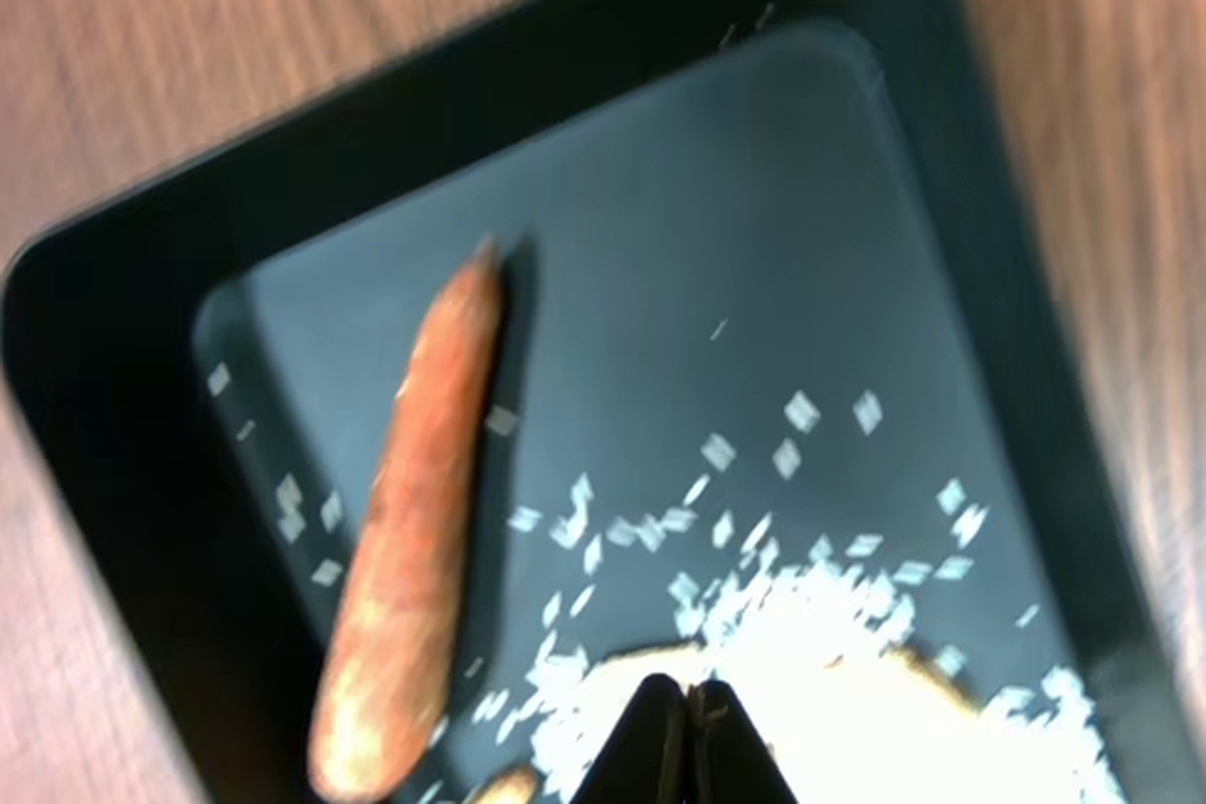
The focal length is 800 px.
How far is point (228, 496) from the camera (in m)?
0.188
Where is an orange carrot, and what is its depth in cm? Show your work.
Pixel: (410, 541)
Opposite edges: (369, 512), (467, 537)
Size in the image = √((467 − 369)² + (537 − 512)²) = 101 px
True size ≈ 2.2 cm
Depth = focal length × true size / size in the image = 800 × 2.2 / 101 = 17.4 cm
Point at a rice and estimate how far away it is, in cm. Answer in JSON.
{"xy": [884, 704], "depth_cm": 18.0}
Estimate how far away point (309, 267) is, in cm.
18.4
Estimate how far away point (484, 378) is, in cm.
18.0
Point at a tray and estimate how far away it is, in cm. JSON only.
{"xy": [97, 334], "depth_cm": 16.7}
